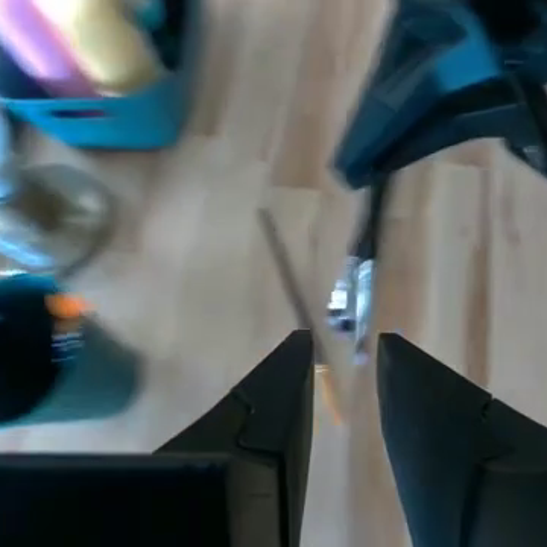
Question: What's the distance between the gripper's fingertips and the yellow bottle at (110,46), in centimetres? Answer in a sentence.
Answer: From the fingertips, the distance to the yellow bottle at (110,46) comes to 31.0 cm.

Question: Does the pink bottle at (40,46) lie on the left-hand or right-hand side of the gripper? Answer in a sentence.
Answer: Relative to the end effector, the pink bottle at (40,46) falls on the left.

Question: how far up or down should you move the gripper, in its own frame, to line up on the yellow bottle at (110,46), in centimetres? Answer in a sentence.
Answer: The up/down offset of the yellow bottle at (110,46) from the tool axis, in the tool frame, is 8.9 cm up.

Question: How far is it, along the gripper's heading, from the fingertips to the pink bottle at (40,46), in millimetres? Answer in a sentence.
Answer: The pink bottle at (40,46) lies ahead of the gripper tips, along the gripper axis, by 270 mm.

